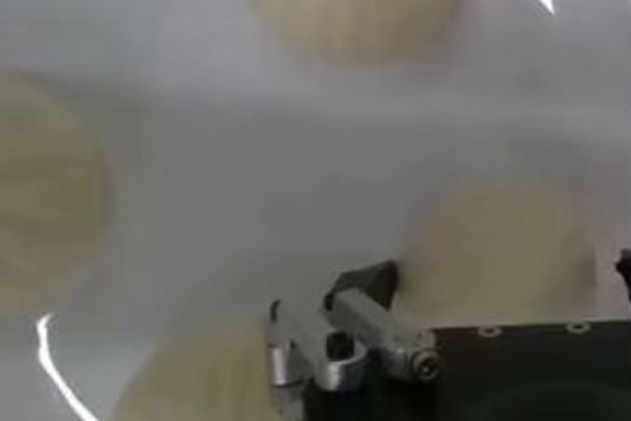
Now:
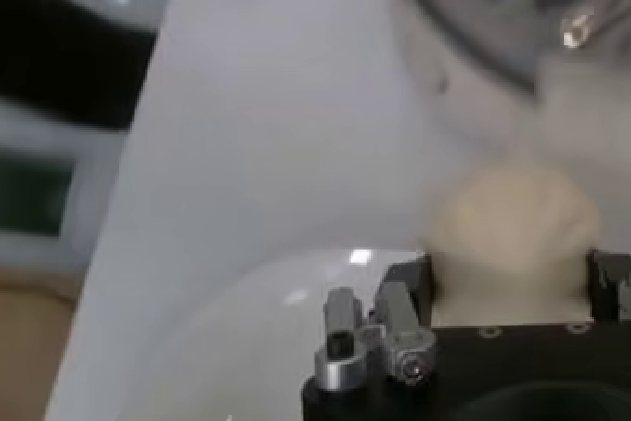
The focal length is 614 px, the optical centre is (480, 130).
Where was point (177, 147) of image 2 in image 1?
out of view
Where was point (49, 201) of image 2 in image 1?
out of view
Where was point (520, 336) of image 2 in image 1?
on the gripper
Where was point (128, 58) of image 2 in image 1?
out of view
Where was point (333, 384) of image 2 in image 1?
on the gripper
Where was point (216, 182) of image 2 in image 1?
out of view
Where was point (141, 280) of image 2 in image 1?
out of view
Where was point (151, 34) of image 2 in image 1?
out of view
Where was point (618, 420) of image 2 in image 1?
on the gripper
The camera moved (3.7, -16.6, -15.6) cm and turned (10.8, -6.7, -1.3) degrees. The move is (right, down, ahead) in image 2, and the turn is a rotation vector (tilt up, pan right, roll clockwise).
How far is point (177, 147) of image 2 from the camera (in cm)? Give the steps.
Match in image 1: out of view, so can't triangulate
Depth: about 43.7 cm
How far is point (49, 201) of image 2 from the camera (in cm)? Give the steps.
Match in image 1: out of view, so can't triangulate
Depth: about 87.5 cm
